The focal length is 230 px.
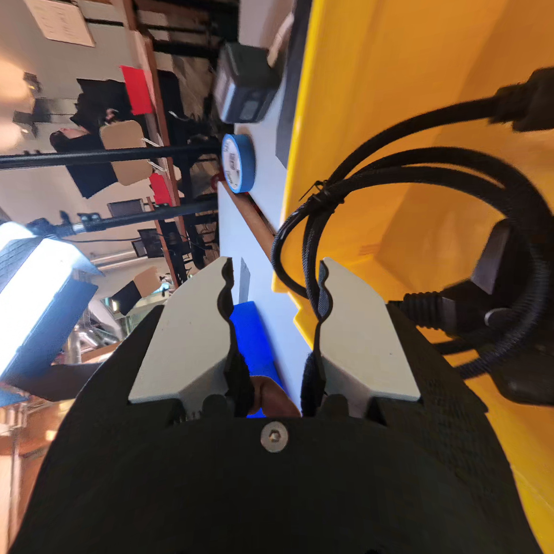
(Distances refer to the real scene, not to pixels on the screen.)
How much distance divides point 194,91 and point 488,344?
145.29 inches

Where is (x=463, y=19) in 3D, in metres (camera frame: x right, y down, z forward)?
(0.083, -0.115, 0.104)

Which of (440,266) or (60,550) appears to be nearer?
(60,550)

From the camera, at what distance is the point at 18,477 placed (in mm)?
2957

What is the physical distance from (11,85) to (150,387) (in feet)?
22.703

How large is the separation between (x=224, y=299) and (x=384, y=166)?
95mm

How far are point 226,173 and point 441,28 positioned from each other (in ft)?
1.280

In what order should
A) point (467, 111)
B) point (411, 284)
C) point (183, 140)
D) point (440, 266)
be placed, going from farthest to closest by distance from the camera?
point (183, 140) → point (411, 284) → point (440, 266) → point (467, 111)

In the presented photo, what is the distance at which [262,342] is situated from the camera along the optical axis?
47.5 cm

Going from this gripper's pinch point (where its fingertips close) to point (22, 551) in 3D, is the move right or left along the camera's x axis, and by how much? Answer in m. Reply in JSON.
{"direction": "left", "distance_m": 0.042}

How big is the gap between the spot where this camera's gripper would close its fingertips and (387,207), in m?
0.102

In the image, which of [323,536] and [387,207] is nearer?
[323,536]

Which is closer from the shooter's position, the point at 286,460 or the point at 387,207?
the point at 286,460

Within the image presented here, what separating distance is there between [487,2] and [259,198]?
0.322 meters

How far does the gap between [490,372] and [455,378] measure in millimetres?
47

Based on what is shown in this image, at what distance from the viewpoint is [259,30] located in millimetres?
282

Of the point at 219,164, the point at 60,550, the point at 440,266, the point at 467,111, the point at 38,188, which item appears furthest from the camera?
the point at 38,188

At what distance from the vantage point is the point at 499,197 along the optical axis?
0.083 metres

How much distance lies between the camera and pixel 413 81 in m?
0.115

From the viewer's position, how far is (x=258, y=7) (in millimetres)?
272

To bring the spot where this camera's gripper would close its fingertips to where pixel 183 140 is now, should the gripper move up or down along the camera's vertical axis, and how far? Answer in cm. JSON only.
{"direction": "up", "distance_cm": 82.4}

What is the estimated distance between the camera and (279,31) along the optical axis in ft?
0.760

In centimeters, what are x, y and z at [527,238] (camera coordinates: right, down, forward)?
(8.6, -1.3, 8.0)

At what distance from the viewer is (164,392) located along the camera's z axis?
62mm

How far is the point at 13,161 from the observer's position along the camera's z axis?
35.10 inches

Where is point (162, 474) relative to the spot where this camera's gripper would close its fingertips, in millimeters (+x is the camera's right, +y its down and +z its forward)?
(-21, 47, -99)

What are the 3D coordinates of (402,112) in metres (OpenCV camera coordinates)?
(0.068, -0.089, 0.125)
